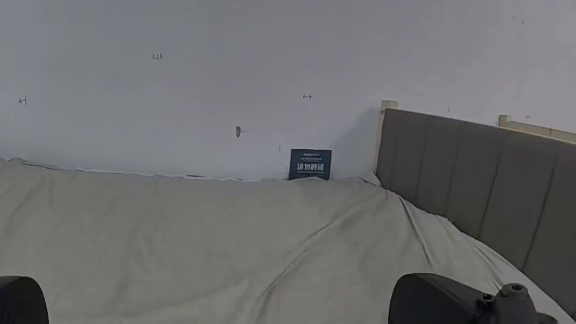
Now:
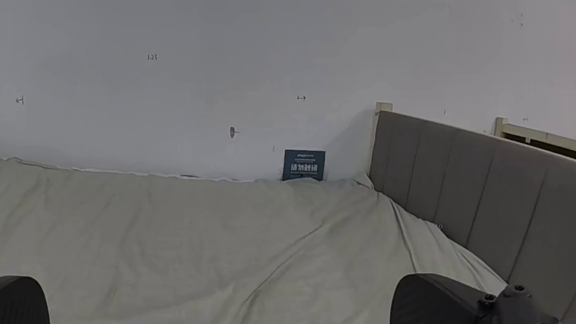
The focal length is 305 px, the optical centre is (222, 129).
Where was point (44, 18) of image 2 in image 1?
[48, 17]
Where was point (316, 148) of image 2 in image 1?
[322, 147]
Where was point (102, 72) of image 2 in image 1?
[106, 72]
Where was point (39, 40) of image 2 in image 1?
[43, 40]
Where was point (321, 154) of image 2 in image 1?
[327, 153]
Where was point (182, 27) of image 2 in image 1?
[187, 26]
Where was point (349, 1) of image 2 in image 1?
[352, 0]
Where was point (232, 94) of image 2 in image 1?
[237, 93]
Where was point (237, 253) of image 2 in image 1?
[249, 249]
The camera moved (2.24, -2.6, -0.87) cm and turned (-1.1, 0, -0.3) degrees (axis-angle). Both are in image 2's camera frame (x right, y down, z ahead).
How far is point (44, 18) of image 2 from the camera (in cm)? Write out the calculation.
In image 1: (48, 17)
Lens distortion: too large to triangulate
Estimated depth: about 115.4 cm
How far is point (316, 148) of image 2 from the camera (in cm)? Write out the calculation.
In image 1: (322, 147)
Lens distortion: small
With the camera's turn undone = (322, 147) rotated by (1.1, 0, 0.3) degrees = (322, 142)
Disparity in x = 322 - 316 = 6 px, too small to triangulate
Estimated depth: about 124.2 cm
